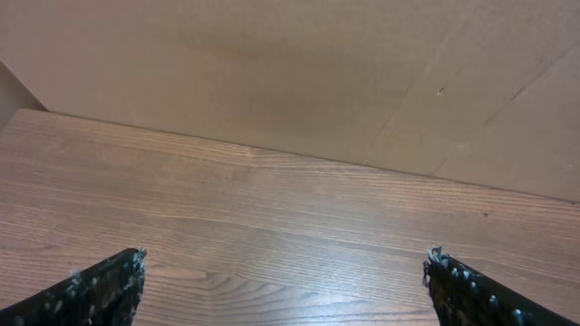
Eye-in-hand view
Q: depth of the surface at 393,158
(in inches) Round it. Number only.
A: 23
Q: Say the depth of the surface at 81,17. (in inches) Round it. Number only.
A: 16
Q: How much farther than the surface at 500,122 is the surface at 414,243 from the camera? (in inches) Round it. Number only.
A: 4
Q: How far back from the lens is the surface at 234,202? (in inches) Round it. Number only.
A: 22
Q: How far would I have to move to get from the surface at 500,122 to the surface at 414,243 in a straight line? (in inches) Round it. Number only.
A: 10
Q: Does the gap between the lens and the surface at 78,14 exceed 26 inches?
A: no
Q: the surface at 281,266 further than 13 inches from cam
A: yes
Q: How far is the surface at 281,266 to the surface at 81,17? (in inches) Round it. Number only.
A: 19
